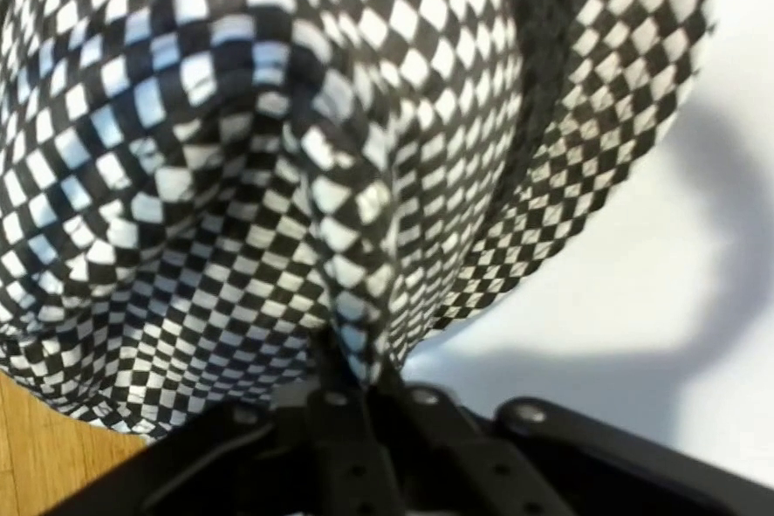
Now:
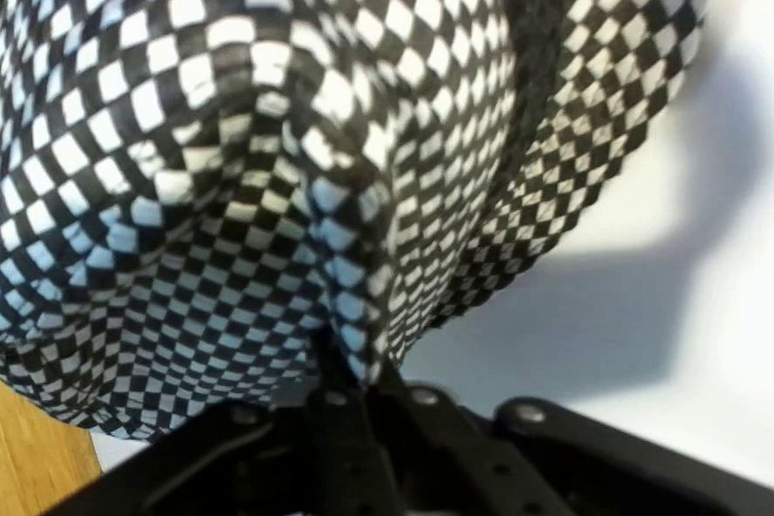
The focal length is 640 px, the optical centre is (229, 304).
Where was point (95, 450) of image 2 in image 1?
hidden
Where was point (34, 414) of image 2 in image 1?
hidden
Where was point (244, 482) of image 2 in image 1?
on the gripper
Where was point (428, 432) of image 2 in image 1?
on the gripper
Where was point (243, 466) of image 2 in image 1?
on the gripper
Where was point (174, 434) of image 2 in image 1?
on the gripper
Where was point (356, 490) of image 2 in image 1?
on the gripper
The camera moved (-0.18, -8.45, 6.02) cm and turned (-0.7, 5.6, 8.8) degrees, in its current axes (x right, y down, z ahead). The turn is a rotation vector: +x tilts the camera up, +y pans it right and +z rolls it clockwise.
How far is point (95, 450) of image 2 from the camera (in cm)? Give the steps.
Same point in image 1: hidden, so can't triangulate
Estimated depth ~ 131.1 cm
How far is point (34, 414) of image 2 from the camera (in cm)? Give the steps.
Same point in image 1: hidden, so can't triangulate
Estimated depth ~ 126.9 cm
